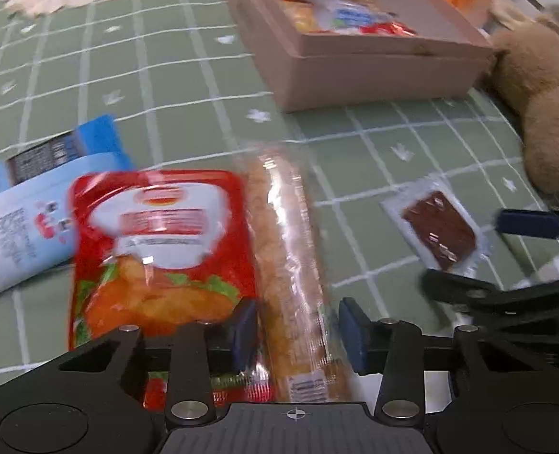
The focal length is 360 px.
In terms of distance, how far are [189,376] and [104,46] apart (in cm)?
29.9

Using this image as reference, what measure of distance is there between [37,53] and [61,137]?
143 millimetres

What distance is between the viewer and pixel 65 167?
7.15 inches

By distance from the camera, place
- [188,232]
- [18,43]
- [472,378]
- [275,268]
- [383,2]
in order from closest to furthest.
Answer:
[472,378]
[275,268]
[188,232]
[18,43]
[383,2]

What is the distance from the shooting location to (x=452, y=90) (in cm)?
29.2

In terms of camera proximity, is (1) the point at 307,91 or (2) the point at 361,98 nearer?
(1) the point at 307,91

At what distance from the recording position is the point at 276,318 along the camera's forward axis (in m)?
0.141

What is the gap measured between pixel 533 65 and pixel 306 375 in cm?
34.4

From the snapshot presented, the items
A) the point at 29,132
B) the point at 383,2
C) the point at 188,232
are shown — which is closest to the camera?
the point at 188,232

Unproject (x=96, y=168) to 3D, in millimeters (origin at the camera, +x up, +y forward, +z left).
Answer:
(34, 189, 107)

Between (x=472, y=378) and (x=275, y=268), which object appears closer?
(x=472, y=378)

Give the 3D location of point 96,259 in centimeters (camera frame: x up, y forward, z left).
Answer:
(-1.6, 15.9, 9.0)

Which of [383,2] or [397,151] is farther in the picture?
[383,2]

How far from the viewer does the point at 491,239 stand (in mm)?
231

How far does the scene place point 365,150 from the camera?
0.247 m

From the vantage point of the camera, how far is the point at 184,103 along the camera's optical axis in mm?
239

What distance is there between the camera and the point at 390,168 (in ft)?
0.800

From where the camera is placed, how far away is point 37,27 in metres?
0.264

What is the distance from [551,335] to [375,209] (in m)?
0.137

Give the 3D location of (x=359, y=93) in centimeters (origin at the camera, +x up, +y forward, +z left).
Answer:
(10.3, 25.8, -6.1)

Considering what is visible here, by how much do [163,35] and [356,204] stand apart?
224 mm

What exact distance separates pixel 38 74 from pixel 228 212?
223 mm

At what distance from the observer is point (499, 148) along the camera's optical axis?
0.934 ft
